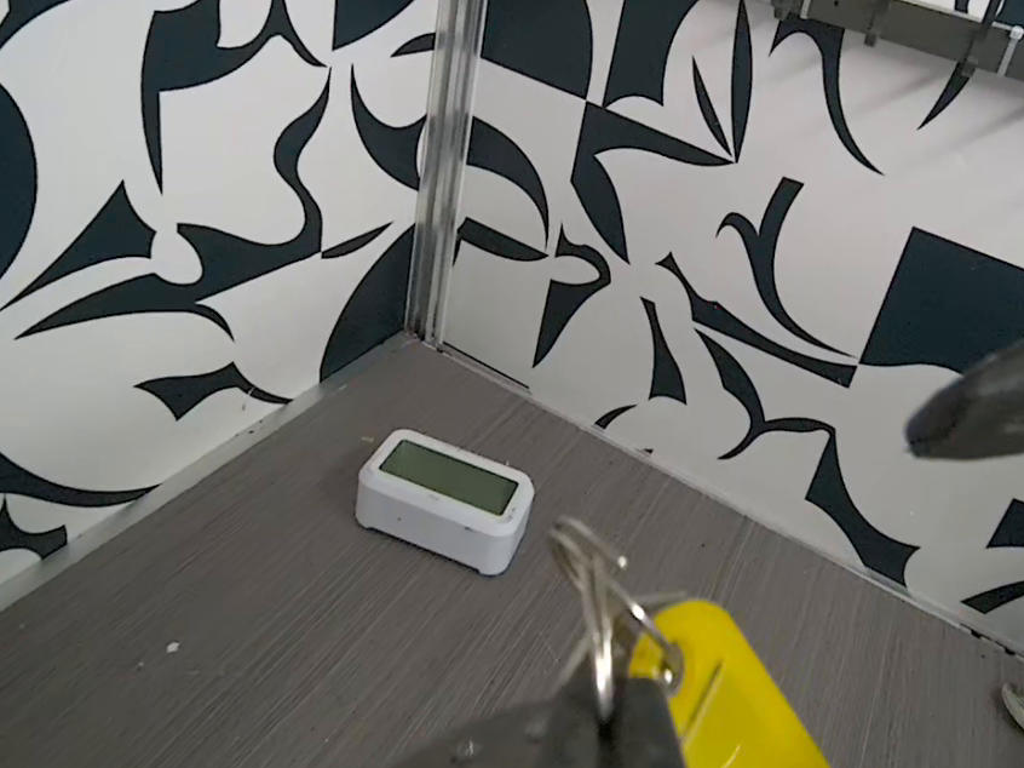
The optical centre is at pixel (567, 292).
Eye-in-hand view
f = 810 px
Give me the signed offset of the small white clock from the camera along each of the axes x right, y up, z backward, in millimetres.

(-131, -171, -658)

